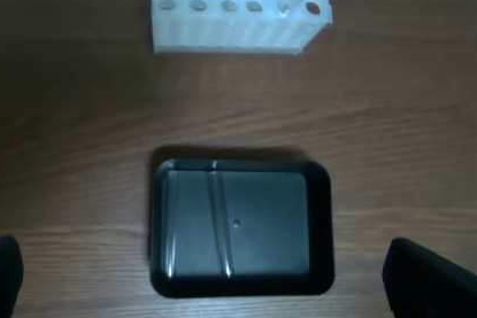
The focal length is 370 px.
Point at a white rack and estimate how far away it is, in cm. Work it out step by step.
Location: (231, 13)
Edge pixels: (151, 2), (329, 2)
Size in pixels = 329 - 151 = 178 px
Real size ≈ 18.0 cm
Distance from the camera = focal length * real size / size in pixels = 370 * 18.0 / 178 = 37.4 cm
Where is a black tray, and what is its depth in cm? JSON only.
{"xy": [240, 225], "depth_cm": 40.8}
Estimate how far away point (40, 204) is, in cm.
39.3
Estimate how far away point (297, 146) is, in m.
0.436
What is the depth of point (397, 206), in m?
0.435
